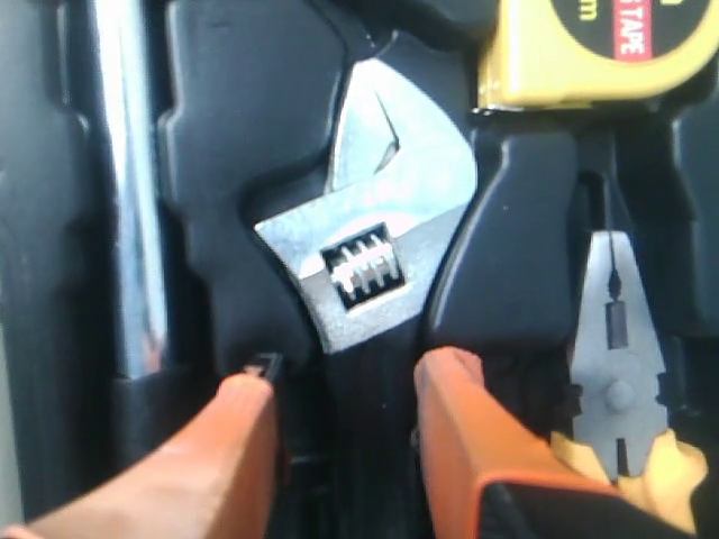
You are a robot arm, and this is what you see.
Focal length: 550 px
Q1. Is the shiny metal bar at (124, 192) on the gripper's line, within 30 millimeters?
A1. no

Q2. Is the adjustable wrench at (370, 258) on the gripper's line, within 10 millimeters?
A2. no

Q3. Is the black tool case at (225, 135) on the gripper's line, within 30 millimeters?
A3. no

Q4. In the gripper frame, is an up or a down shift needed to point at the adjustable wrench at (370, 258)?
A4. up

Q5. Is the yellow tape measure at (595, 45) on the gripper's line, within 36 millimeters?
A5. no

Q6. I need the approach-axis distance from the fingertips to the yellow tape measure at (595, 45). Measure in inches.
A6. 0.7 inches

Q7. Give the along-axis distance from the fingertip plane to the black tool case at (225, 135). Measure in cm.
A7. 0.7 centimeters

